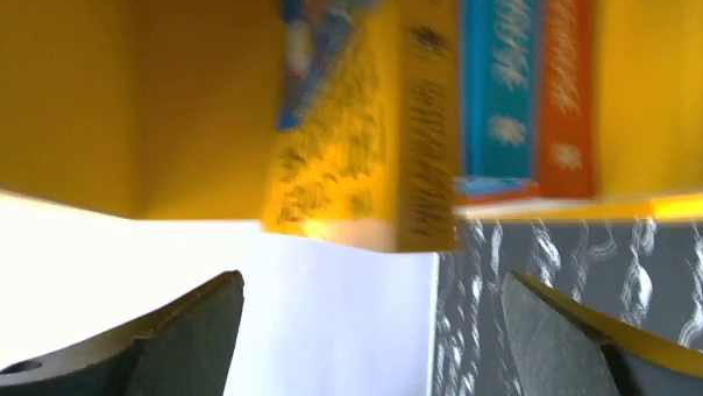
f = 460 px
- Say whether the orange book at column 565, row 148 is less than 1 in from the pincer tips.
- No.
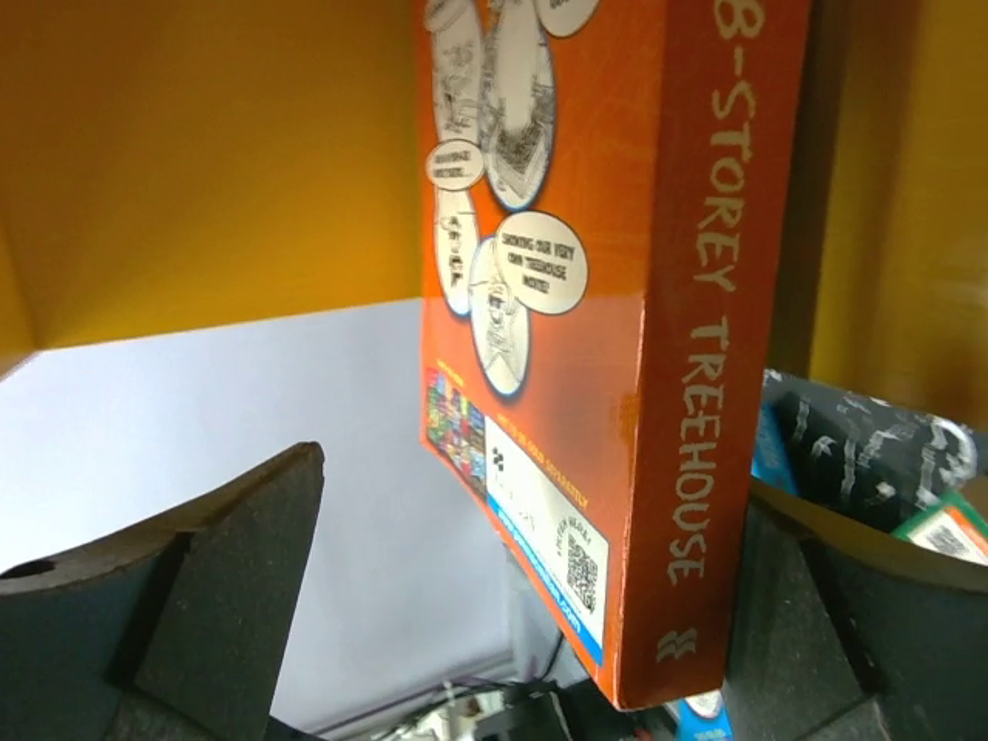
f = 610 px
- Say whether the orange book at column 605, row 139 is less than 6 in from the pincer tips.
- Yes.
